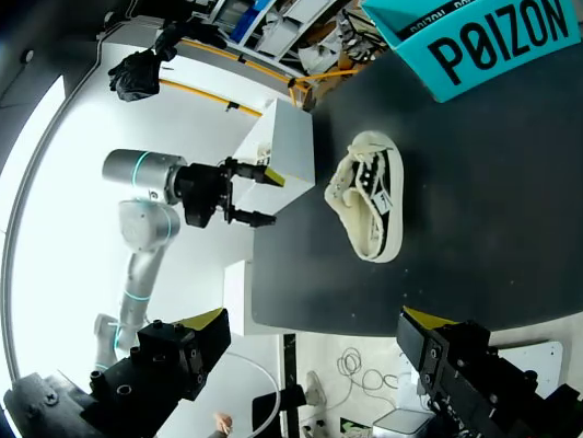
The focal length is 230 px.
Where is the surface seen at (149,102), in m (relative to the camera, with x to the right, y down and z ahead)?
(-1.273, -1.027, 1.562)

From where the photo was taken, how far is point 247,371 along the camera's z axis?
1513mm

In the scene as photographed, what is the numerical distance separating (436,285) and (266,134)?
2.360 ft

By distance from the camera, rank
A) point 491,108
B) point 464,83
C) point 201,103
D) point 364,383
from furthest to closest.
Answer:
point 201,103
point 364,383
point 464,83
point 491,108

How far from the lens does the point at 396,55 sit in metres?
0.441

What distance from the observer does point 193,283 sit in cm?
150.9

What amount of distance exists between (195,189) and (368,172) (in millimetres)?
284

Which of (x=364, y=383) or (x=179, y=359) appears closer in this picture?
(x=179, y=359)

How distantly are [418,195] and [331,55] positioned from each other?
93.79 inches

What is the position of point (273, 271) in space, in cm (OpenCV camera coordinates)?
(-5.7, 16.3, 71.9)

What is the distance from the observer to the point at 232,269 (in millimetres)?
1486

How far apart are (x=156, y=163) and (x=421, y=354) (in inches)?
17.52

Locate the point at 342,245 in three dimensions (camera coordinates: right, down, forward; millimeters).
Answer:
(109, 57, 482)

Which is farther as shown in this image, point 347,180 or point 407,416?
point 407,416

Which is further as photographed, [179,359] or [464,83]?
[464,83]

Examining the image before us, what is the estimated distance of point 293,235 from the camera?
660 mm

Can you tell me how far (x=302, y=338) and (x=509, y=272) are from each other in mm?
1738

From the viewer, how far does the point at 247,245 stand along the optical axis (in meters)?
1.786

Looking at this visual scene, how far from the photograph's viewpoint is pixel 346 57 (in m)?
1.802

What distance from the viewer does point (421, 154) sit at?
35.4cm

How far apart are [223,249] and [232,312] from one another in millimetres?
514

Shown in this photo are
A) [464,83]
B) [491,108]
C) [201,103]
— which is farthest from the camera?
[201,103]

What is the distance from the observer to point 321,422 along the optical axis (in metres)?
1.255
